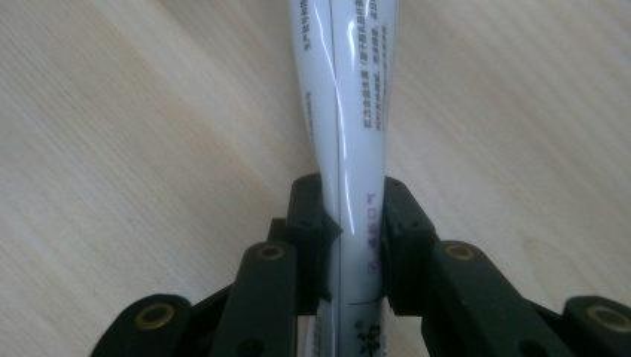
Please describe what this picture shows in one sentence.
A black two-fingered gripper is closed around a long, white, glossy item with printed text, above a pale surface with a wood grain.

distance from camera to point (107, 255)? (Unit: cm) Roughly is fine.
13

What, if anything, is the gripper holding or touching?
A long white item with printed text

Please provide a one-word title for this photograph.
Grasp

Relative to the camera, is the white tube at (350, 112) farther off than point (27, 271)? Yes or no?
No.

